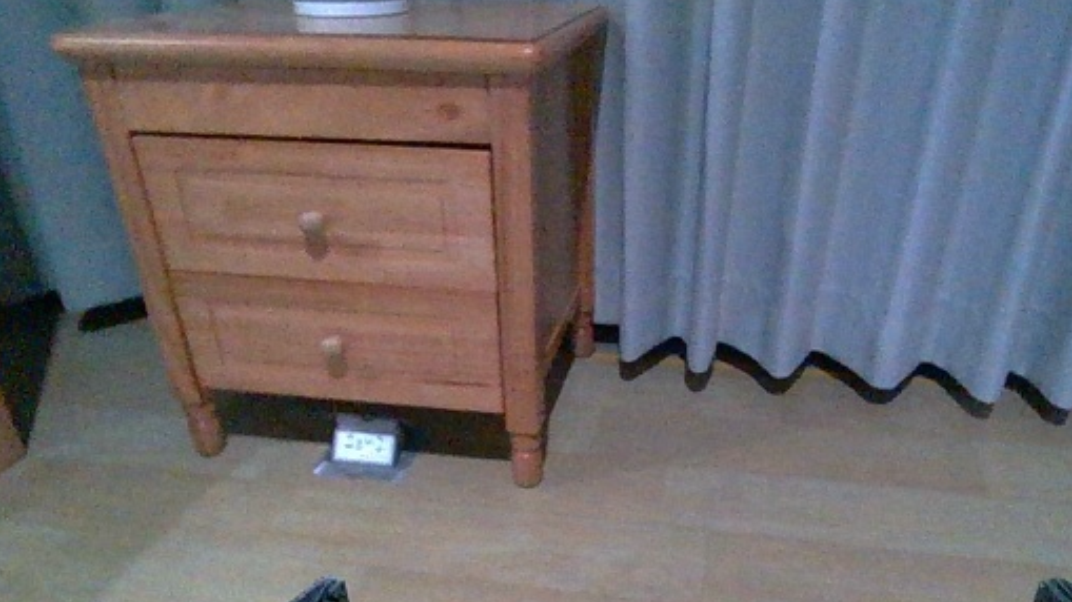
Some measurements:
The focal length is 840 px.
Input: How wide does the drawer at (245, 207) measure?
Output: Around 13.9 cm
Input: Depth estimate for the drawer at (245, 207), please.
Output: Around 86.2 cm
